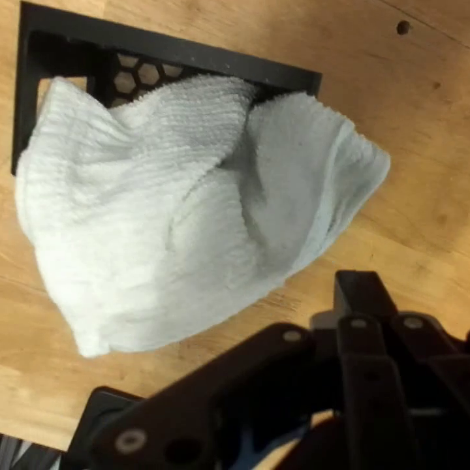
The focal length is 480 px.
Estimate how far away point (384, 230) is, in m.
0.391
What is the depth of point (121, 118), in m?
0.260
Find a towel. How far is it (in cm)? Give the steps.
Pixel: (189, 190)
Edges: (18, 218), (355, 213)
Size in pixels = √((355 - 18)² + (218 - 213)²) = 337 px
Real size ≈ 15.5 cm
Distance from the camera = focal length × real size / size in pixels = 480 × 15.5 / 337 = 22.1 cm
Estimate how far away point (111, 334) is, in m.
0.225
